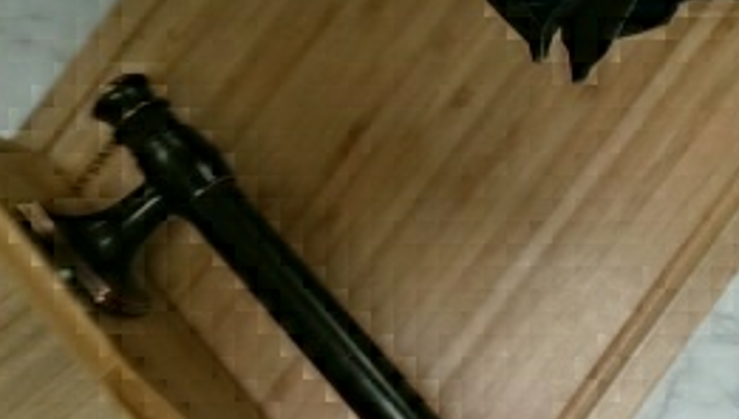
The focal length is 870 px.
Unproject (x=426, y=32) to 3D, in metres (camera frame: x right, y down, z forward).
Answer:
(0.026, -0.080, 0.393)

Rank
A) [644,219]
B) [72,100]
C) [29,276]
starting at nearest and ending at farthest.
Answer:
1. [29,276]
2. [644,219]
3. [72,100]

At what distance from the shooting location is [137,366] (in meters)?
0.30

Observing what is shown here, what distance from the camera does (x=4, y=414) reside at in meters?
0.38

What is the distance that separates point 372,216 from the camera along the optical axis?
15.21 inches

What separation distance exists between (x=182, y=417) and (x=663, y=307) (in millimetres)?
203

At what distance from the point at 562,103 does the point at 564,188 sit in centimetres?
3.8

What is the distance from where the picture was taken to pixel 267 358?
1.264 ft

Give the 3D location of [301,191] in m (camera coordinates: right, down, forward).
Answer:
(-0.030, -0.008, 0.392)

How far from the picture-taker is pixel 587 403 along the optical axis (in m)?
0.37

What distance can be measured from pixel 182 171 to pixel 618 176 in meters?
0.18

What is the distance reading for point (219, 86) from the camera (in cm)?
40.1

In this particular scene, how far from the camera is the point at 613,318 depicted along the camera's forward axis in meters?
0.37

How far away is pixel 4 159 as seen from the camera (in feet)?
1.13

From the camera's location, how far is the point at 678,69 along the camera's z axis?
0.38m

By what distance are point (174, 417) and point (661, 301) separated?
206 mm

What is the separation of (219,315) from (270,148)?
78 millimetres

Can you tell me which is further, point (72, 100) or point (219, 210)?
point (72, 100)

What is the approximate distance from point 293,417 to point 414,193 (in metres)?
0.11

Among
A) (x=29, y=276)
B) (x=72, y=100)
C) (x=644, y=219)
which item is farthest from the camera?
(x=72, y=100)

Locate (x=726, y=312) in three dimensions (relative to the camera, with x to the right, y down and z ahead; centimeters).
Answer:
(15.7, 4.5, 38.1)

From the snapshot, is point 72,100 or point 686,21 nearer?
point 686,21

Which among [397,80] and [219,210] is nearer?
[219,210]
